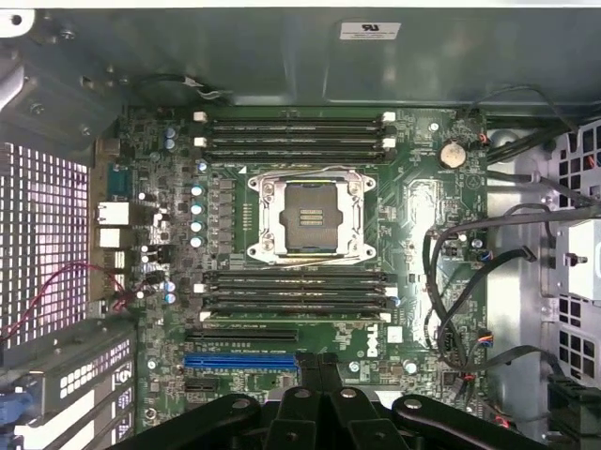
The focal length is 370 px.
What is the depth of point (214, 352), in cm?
30.5
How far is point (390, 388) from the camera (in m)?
0.301
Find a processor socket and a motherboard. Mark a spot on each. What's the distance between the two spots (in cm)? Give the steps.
Processor socket: pixel (310, 208), depth ~ 30.3 cm
Motherboard: pixel (278, 222), depth ~ 30.0 cm
Difference in the image plane ~ 2.8 cm
Depth difference = 30.3 - 30.0 = 0.3 cm
Distance = sqrt(difference in the image plane**2 + depth difference**2) = sqrt(2.8**2 + 0.3**2) = 2.8 cm
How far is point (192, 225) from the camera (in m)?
0.301
